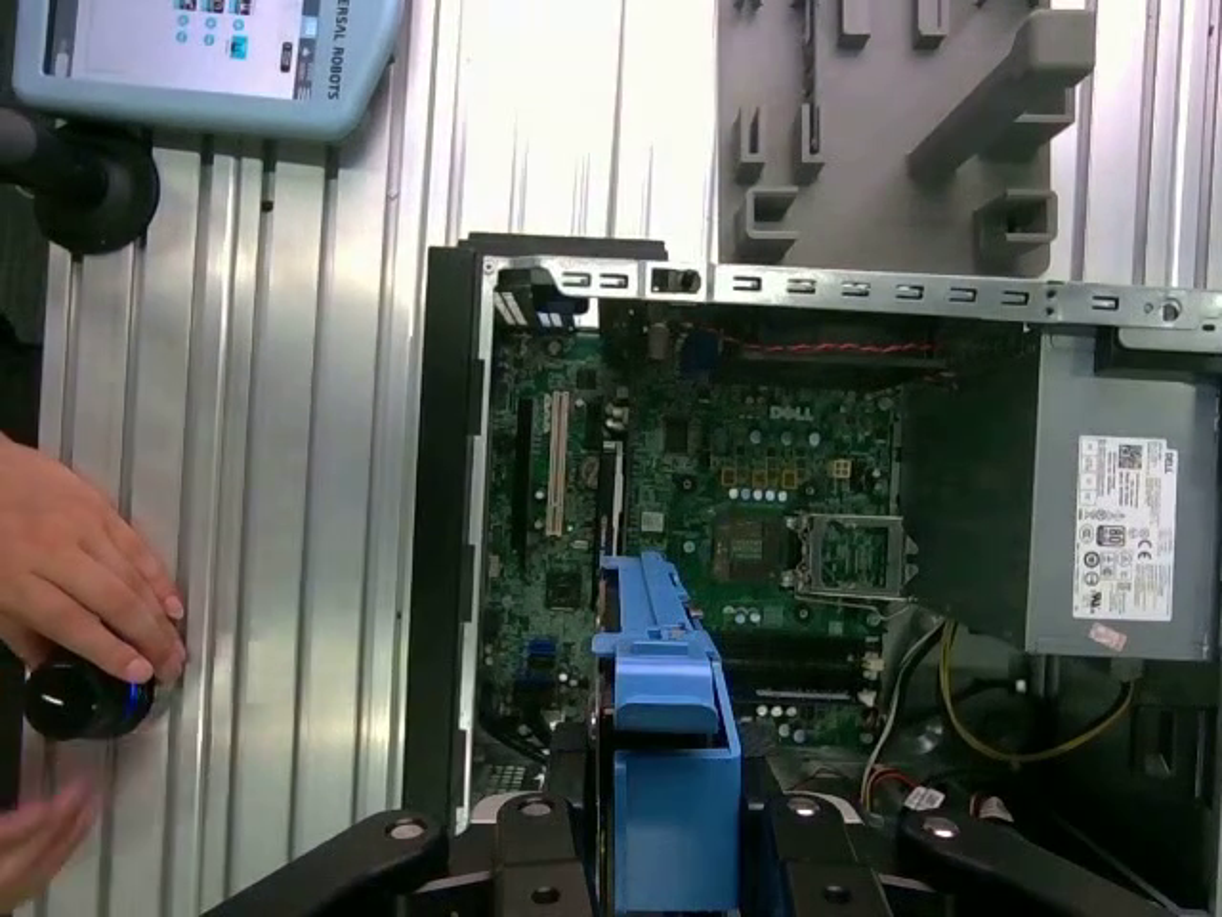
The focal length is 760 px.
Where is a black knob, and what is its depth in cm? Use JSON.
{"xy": [77, 705], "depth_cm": 42.4}
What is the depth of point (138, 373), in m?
0.48
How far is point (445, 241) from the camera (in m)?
0.48
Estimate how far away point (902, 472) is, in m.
0.46
